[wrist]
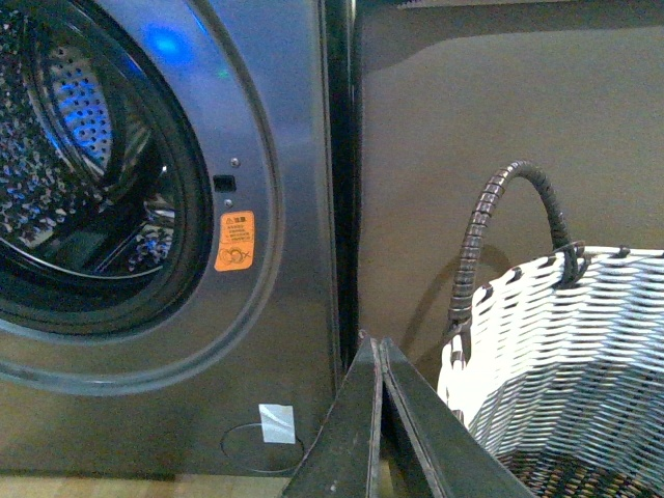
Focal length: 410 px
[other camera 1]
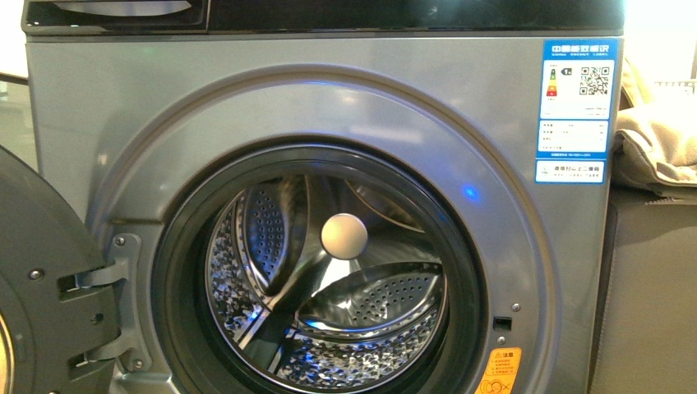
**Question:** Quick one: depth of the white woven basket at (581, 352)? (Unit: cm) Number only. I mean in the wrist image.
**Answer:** 35.1

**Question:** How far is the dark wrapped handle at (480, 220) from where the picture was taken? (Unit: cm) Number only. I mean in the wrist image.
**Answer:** 22.4

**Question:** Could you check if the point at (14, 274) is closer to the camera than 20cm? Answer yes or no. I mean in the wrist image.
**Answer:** No.

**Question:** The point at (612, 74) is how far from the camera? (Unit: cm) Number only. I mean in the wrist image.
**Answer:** 29.1

